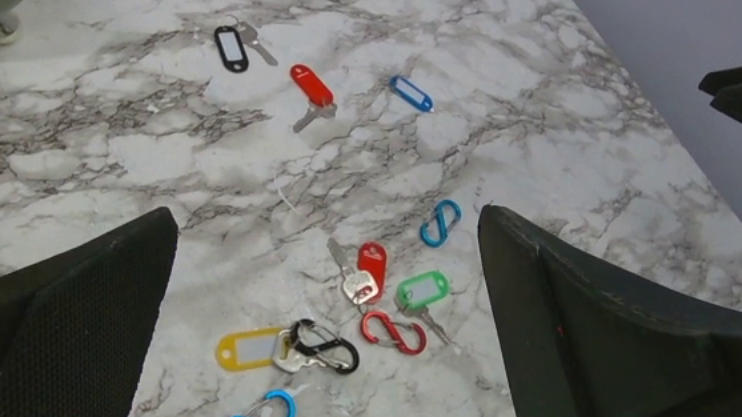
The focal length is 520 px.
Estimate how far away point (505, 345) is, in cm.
12.7
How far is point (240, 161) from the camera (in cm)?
39.6
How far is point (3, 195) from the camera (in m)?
0.315
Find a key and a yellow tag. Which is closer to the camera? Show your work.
Key: pixel (248, 33), depth ≈ 46.8 cm
Yellow tag: pixel (248, 349), depth ≈ 32.6 cm
Comparison: 32.6 < 46.8
Closer to the camera: yellow tag
